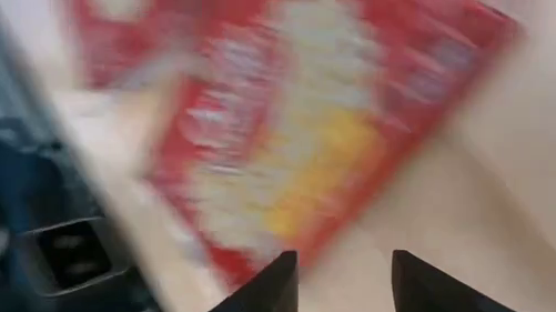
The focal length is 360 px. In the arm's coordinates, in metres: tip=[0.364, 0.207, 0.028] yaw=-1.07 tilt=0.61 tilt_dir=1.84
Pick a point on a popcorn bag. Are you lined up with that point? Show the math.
Popcorn bag: at (333, 79)
Going straight down, the gripper lands at: (387, 238)
Offset right in the image ~ -0.022 m
Offset up in the image ~ 0.056 m
Image right, in the arm's axes = (cos(yaw), sin(yaw)) = (cos(-1.07), sin(-1.07)) = (0.480, -0.877)
Image up, in the arm's axes = (-sin(yaw), cos(yaw)) = (0.877, 0.480)
Move = offset right * image right + offset up * image up = -0.022 * (0.480, -0.877) + 0.056 * (0.877, 0.480) = (0.039, 0.046) m
New position = tip + move = (0.364, 0.207) + (0.039, 0.046) = (0.403, 0.253) m
Distance to move = sqrt(0.039**2 + 0.046**2) = 0.060 m
Lined up (within 0.02 m)? 0.060 >= 0.02, so no
